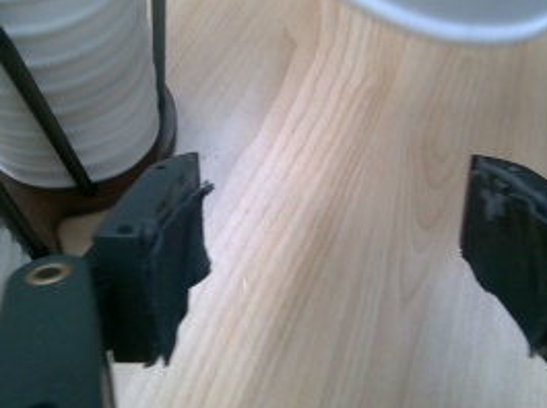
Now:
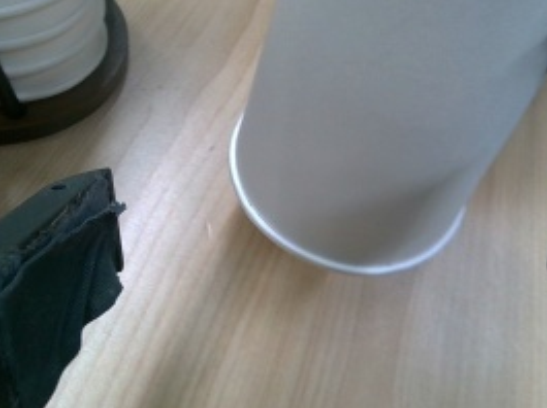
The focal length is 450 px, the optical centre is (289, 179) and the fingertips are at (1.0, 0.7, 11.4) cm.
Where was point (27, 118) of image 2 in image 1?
[98, 195]
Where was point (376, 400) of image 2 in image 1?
out of view
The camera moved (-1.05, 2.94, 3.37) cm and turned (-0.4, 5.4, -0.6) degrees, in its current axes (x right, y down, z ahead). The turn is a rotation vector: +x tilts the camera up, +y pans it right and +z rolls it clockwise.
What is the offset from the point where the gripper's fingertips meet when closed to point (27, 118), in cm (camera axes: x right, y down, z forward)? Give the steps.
Same point in image 1: (98, 195)
Lens distortion: small
Without the rotation = (98, 195) rotated by (0.4, -5.4, 0.6) degrees = (46, 190)
Shift in y = 190 − 118 = 72 px
Pixels from centre = 190 − 179 = 11 px
Depth = (focal length × move down − pixels from centre × move ahead) ÷ shift = (450 × 2.94 − 11 × 3.37) ÷ 72 = (1323 − 37.07) ÷ 72 = 1285.93 ÷ 72 = 17.9 cm
Right of the camera = (x − centre x) × depth ÷ focal length = (27 − 289) × 17.9 ÷ 450 = -10.4 cm
Down from the camera = (y − centre y) × depth ÷ focal length = (118 − 179) × 17.9 ÷ 450 = -2.4 cm
From the fingertips = (right, down, depth) − fingertips = (-10.4, -2.4, 17.9) − (1.0, 0.7, 11.4) = (-11.4, -3.1, 6.5) cm
Is that point where the fingertips would close? no
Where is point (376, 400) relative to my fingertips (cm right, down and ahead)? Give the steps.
Same point in image 1: out of view, so can't triangulate
Depth by eye ≈ 16.8 cm
Right of the camera = (x − centre x) × depth ÷ focal length = (376 − 289) × 16.8 ÷ 450 = 3.2 cm
Down from the camera = (y − centre y) × depth ÷ focal length = (400 − 179) × 16.8 ÷ 450 = 8.3 cm
From the fingertips = (right, down, depth) − fingertips = (3.2, 8.3, 16.8) − (1.0, 0.7, 11.4) = (2.2, 7.6, 5.4) cm
Is that point where the fingertips would close? no
